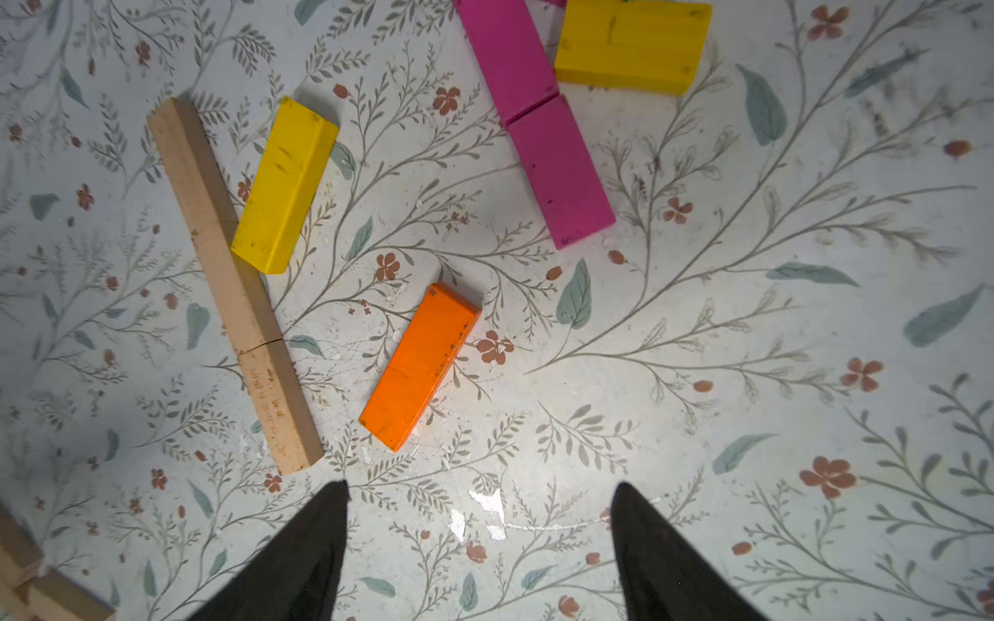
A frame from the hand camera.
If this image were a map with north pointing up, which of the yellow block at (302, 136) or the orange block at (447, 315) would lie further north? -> The yellow block
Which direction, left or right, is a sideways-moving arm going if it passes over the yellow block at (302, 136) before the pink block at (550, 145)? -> Right
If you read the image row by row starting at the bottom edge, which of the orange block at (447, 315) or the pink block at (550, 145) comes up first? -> The orange block
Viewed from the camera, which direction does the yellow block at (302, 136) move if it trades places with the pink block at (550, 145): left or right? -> Right
